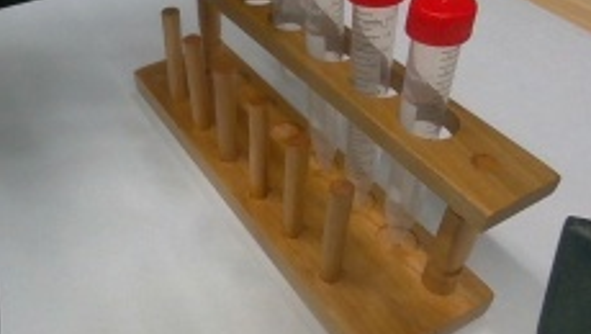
the spot at pixel 88,155 camera distance: 32.3 centimetres
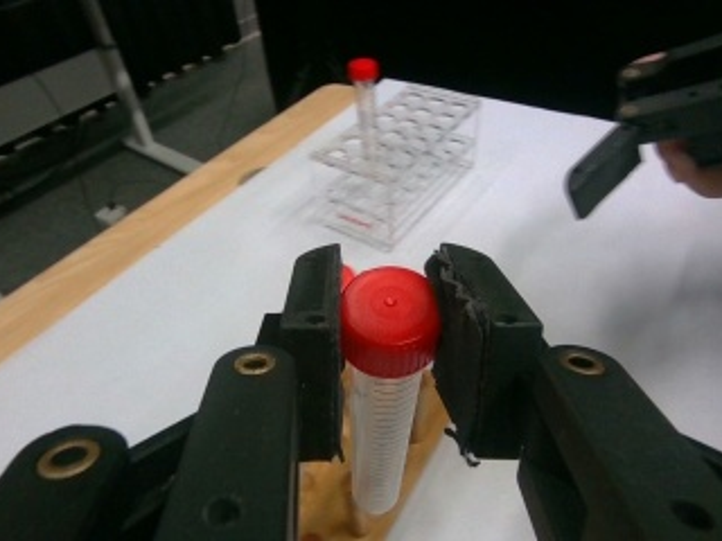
the spot at pixel 632,312 camera distance: 35.5 centimetres
